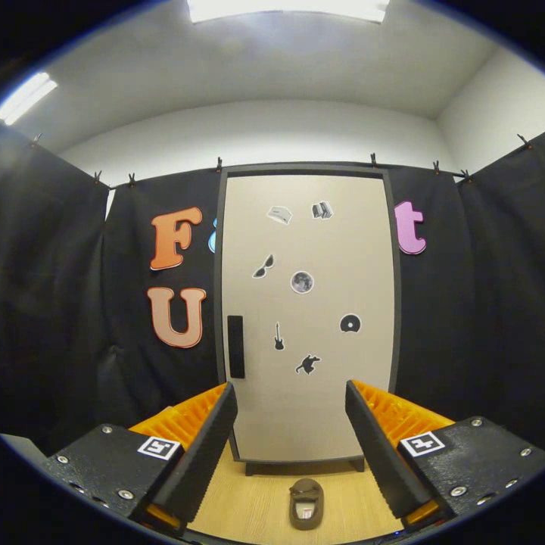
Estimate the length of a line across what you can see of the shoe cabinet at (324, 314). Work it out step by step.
Physical size ≈ 35.8 cm
Opposite edges: (219, 314), (399, 314)
Size in the image = 399 - 219 = 180 px
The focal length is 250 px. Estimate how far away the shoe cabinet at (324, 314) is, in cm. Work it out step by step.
Distance = focal length × physical size / size in the image = 250 × 35.8 / 180 = 49.7 cm
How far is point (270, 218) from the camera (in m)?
0.480
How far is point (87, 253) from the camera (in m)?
0.931
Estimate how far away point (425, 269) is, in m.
1.015
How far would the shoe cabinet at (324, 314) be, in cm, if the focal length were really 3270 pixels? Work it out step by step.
Distance = focal length × physical size / size in the image = 3270 × 35.8 / 180 = 650.4 cm
